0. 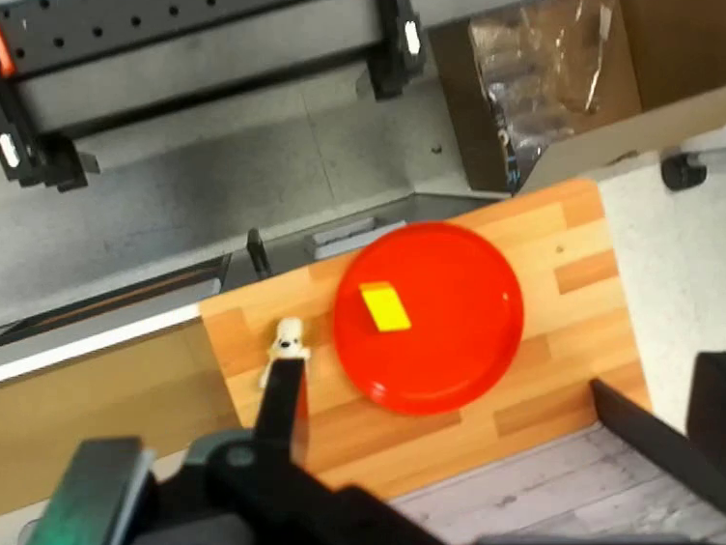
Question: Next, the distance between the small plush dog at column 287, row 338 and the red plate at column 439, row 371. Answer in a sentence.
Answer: The distance is about 14.7 cm.

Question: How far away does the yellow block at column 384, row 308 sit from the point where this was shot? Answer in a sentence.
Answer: That's 63.7 cm.

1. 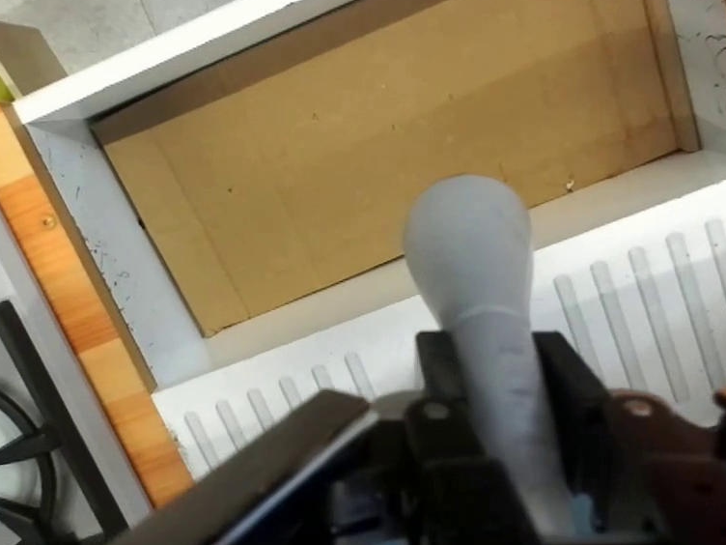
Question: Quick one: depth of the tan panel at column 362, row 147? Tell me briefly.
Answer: 43.2 cm.

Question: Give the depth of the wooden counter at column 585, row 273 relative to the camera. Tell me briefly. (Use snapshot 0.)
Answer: 68.0 cm.

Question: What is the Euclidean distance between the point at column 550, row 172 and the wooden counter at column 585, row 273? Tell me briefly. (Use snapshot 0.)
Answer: Roughly 30.8 cm in a straight line.

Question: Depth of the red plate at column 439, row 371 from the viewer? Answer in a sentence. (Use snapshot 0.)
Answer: It's roughly 66.0 cm from the lens.

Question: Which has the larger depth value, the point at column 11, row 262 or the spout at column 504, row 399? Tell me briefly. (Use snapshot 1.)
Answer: The point at column 11, row 262.

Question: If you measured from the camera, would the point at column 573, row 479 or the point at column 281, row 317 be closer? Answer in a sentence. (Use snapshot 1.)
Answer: That would be the point at column 573, row 479.

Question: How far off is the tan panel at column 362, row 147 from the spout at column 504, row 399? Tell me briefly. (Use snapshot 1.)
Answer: 30.6 cm or so.

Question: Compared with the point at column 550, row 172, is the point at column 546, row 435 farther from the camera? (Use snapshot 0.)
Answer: No

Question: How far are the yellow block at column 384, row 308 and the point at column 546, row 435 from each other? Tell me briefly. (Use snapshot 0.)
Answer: ~21.9 cm

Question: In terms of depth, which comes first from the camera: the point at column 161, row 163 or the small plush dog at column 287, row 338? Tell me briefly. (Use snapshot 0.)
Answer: Going with the small plush dog at column 287, row 338.

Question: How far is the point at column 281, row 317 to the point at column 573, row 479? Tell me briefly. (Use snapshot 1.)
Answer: About 30.2 cm.

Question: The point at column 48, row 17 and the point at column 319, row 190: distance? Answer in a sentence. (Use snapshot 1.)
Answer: It comes to 63.1 cm.

